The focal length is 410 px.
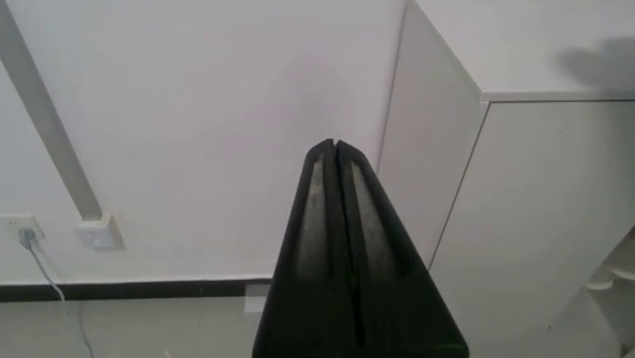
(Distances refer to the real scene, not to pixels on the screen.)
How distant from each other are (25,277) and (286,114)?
901mm

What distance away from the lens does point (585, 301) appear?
1.068 metres

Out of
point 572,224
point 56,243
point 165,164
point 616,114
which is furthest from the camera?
point 56,243

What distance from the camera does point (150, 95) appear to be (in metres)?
0.735

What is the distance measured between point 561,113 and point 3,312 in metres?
1.423

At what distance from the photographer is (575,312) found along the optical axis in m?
1.052

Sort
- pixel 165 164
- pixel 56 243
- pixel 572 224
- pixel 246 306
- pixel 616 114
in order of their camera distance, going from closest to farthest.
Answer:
pixel 616 114, pixel 572 224, pixel 165 164, pixel 56 243, pixel 246 306

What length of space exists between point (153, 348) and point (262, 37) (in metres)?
0.880

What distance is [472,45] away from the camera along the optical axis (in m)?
0.493

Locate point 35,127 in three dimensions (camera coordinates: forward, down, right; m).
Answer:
(0.736, -0.097, -0.531)

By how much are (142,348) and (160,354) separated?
0.056m

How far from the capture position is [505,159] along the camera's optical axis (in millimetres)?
467

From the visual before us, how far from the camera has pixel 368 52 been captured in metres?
0.712

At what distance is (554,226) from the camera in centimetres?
57.4

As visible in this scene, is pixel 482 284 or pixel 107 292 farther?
pixel 107 292

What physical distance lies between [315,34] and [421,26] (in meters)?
0.186

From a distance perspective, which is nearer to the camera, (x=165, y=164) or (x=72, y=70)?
(x=72, y=70)

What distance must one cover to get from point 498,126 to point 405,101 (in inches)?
10.20

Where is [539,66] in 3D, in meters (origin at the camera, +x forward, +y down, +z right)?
(0.457, -0.125, 0.247)

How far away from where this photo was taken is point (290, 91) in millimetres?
754

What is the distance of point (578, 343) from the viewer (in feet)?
3.291

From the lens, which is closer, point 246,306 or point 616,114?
point 616,114

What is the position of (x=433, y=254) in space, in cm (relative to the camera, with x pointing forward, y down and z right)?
(58.6, 10.7, 16.3)
